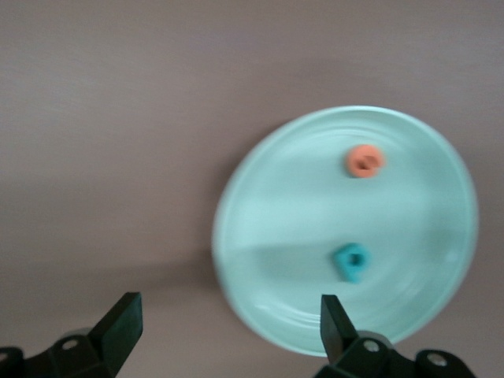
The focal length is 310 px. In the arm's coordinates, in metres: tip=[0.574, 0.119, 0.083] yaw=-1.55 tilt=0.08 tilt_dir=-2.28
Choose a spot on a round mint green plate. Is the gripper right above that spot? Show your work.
Round mint green plate: at (261, 236)
Where the gripper would land: (233, 254)
Error right in the picture ≈ 0.022 m
Error up in the picture ≈ 0.010 m
Picture right, in the arm's axes = (cos(yaw), sin(yaw)) = (cos(-1.55), sin(-1.55)) = (0.021, -1.000)
Picture up, in the arm's axes = (-sin(yaw), cos(yaw)) = (1.000, 0.021)
Move = error right × picture right + error up × picture up = 0.022 × (0.021, -1.000) + 0.010 × (1.000, 0.021) = (0.010, -0.022) m
New position = tip + move = (0.574, 0.119) + (0.010, -0.022) = (0.584, 0.097) m
Distance to move = √(0.010² + (-0.022)²) = 0.024 m
Lined up (within 0.02 m)? 0.024 ≥ 0.02, so no
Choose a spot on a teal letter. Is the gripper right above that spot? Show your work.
Teal letter: at (351, 262)
Where the gripper would land: (233, 254)
Error right in the picture ≈ 0.098 m
Error up in the picture ≈ -0.017 m
Picture right, in the arm's axes = (cos(yaw), sin(yaw)) = (cos(-1.55), sin(-1.55)) = (0.021, -1.000)
Picture up, in the arm's axes = (-sin(yaw), cos(yaw)) = (1.000, 0.021)
Move = error right × picture right + error up × picture up = 0.098 × (0.021, -1.000) + (-0.017) × (1.000, 0.021) = (-0.015, -0.098) m
New position = tip + move = (0.574, 0.119) + (-0.015, -0.098) = (0.559, 0.021) m
Distance to move = √((-0.015)² + (-0.098)²) = 0.099 m
Lined up (within 0.02 m)? 0.099 ≥ 0.02, so no
